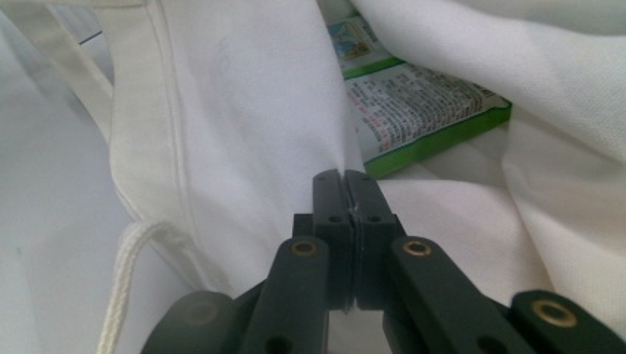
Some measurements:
The depth at the spot at pixel (566,233) is 14 centimetres.
In this photo, of the spot at pixel (417,213) and the spot at pixel (431,78), the more distant one is the spot at pixel (431,78).
In terms of distance to the camera, between the spot at pixel (64,177) and the spot at pixel (384,233) the larger belongs to the spot at pixel (64,177).
The distance from the camera to the spot at pixel (431,92) comes out to 17 centimetres.
Seen from the camera, the spot at pixel (214,56) lies at a depth of 16 centimetres.
The actual distance between the spot at pixel (431,78) and the spot at pixel (417,213) is close to 8 centimetres.
